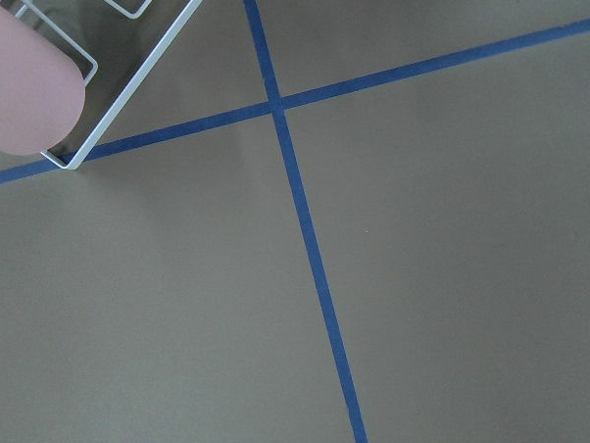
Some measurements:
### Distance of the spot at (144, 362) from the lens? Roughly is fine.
About 374 mm.

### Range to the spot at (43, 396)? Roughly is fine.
About 376 mm.

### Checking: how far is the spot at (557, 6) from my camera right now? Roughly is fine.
About 354 mm.

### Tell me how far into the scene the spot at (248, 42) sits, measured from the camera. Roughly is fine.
About 360 mm.

